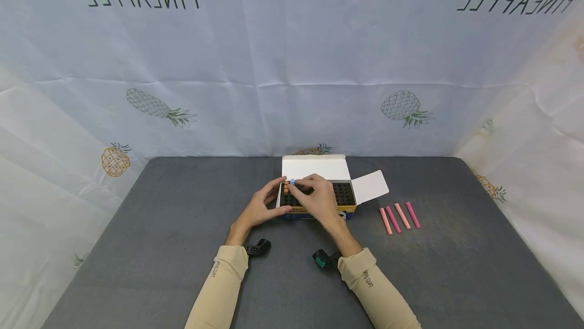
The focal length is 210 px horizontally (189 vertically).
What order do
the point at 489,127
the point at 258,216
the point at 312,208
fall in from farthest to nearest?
the point at 489,127 → the point at 258,216 → the point at 312,208

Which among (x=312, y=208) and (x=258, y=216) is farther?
(x=258, y=216)

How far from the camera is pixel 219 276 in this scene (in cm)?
39.3

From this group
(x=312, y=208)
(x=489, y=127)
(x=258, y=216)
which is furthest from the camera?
(x=489, y=127)

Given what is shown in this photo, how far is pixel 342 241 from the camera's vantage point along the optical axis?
0.394 metres

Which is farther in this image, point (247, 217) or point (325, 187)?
point (247, 217)

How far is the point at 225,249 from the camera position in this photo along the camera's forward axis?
0.429 meters

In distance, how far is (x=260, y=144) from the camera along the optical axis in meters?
0.627

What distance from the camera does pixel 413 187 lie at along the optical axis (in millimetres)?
593

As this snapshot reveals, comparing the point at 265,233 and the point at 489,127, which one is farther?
the point at 489,127

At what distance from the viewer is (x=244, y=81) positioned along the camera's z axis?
452 millimetres

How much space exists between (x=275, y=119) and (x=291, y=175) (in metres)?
0.168

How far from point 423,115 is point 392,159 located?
0.606ft

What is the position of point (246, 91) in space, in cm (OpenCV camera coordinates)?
(-10.5, -18.3, 47.6)

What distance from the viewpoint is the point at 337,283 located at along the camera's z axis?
0.432 metres

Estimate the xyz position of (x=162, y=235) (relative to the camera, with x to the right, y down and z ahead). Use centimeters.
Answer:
(-31.5, 19.1, 50.8)

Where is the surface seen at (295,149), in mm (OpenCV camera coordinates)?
(8, -49, 648)

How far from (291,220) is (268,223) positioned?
57 millimetres

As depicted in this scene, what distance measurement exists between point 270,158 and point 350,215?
12.27 inches

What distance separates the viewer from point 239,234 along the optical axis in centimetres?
45.1

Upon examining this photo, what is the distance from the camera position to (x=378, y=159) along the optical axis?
682mm

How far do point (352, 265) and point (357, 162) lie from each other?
1.291 feet

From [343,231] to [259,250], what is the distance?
0.187 meters
